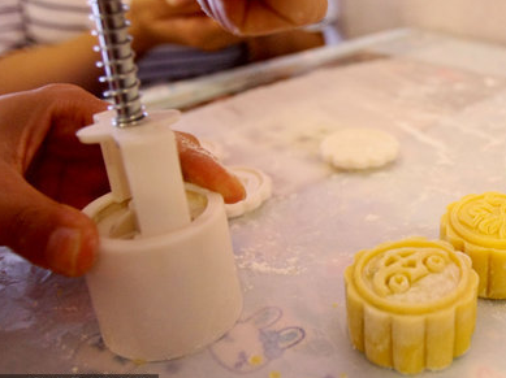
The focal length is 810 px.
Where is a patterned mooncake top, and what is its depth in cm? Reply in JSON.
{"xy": [411, 276], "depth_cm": 32.6}
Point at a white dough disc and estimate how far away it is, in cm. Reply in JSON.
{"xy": [359, 148], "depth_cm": 48.7}
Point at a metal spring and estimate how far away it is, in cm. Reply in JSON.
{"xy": [115, 46], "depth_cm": 30.9}
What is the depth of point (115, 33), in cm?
30.8
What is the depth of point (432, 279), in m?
0.326
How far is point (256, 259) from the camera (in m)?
0.396
